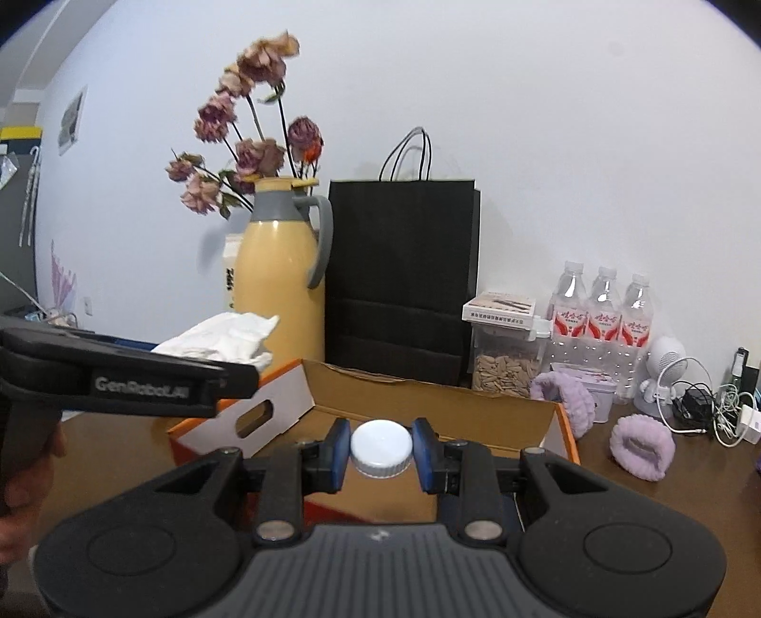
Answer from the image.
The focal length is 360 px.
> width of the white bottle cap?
2.0 cm
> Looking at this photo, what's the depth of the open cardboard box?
39.8 cm
